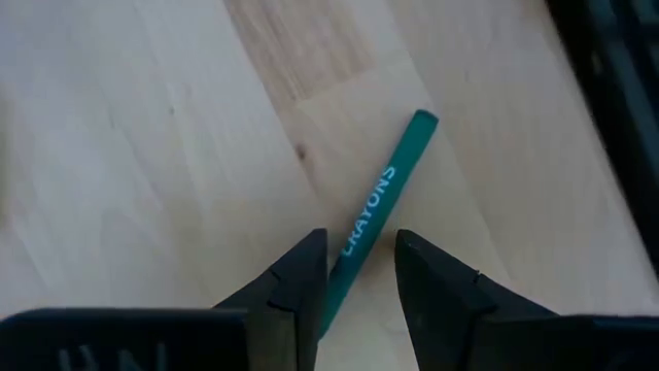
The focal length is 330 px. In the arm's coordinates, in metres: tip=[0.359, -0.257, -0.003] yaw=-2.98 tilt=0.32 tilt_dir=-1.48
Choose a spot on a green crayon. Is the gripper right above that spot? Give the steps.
Green crayon: at (383, 201)
Spot straight below the gripper: (363, 247)
Offset right in the picture ≈ 0.007 m
Offset up in the picture ≈ 0.015 m
Picture right, in the arm's axes = (cos(yaw), sin(yaw)) = (cos(-2.98), sin(-2.98)) = (-0.987, -0.161)
Picture up, in the arm's axes = (-sin(yaw), cos(yaw)) = (0.161, -0.987)
Move = offset right × picture right + offset up × picture up = 0.007 × (-0.987, -0.161) + 0.015 × (0.161, -0.987) = (-0.004, -0.016) m
New position = tip + move = (0.359, -0.257) + (-0.004, -0.016) = (0.355, -0.273) m
Length of the move = √((-0.004)² + (-0.016)²) = 0.016 m
Lined up (within 0.02 m)? 0.016 < 0.02, so yes
